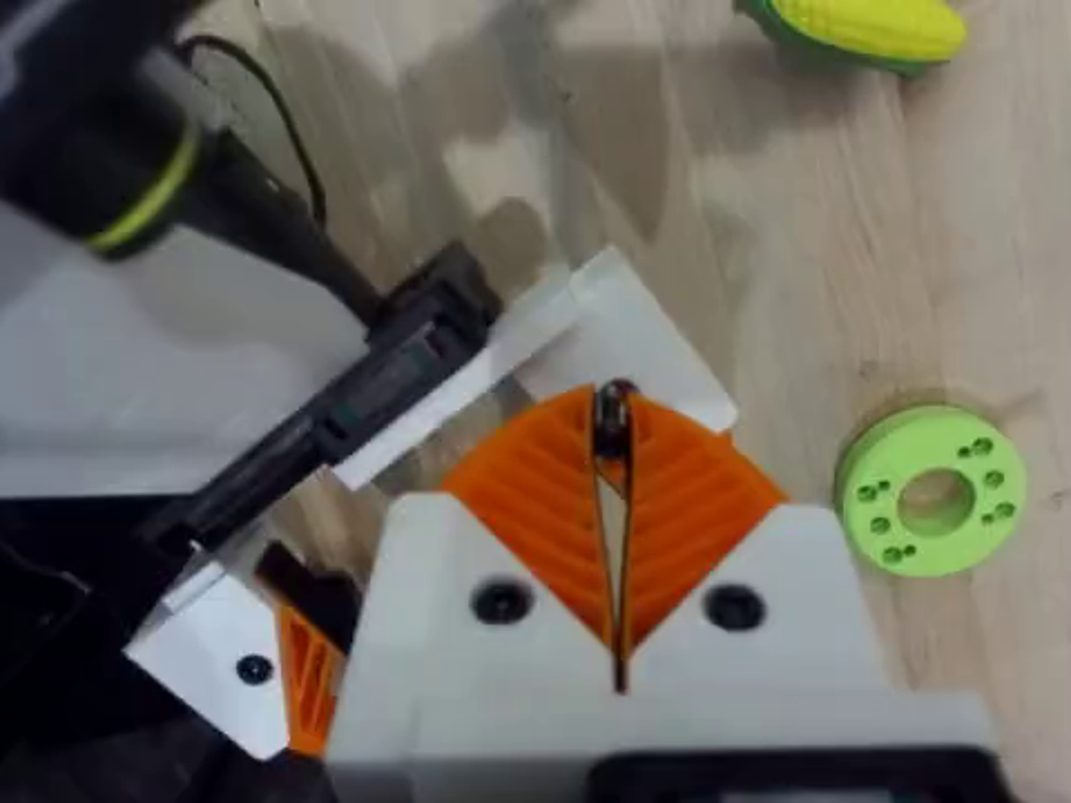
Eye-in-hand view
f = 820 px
Which of the two, the green disc or the small dark screw at (255, 668), is further from the camera?
The green disc
Judging by the image, how wide do you think the green disc is?
9 cm
